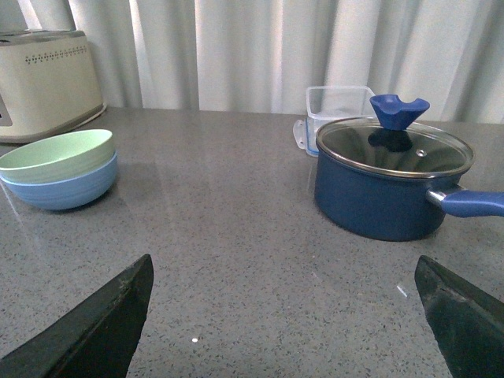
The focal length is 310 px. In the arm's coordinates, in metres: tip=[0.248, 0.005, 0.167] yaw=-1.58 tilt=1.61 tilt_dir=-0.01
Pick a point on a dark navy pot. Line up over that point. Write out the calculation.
Dark navy pot: pixel (390, 185)
Spot straight below the gripper: below the picture
Error right in the picture ≈ 0.126 m
Error up in the picture ≈ 0.203 m
Picture right, in the arm's axes = (cos(yaw), sin(yaw)) = (cos(-1.58), sin(-1.58)) = (-0.009, -1.000)
Picture up, in the arm's axes = (-sin(yaw), cos(yaw)) = (1.000, -0.009)
Move = error right · picture right + error up · picture up = 0.126 · (-0.009, -1.000) + 0.203 · (1.000, -0.009) = (0.202, -0.128) m
Target = tip + move = (0.248, 0.005) + (0.202, -0.128) = (0.450, -0.123) m
Distance to move = √(0.202² + (-0.128)²) = 0.239 m
Lined up before the move (within 0.02 m)? 0.239 ≥ 0.02, so no
